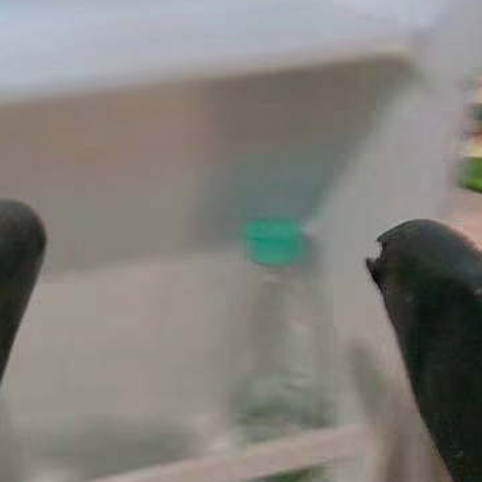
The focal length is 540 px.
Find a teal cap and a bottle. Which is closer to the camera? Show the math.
Teal cap: at (273, 239), depth ≈ 27.2 cm
Bottle: at (282, 393), depth ≈ 30.2 cm
Comparison: 27.2 < 30.2
Closer: teal cap
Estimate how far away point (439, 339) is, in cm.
7.9
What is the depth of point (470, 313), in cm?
7.2
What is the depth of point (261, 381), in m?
0.306
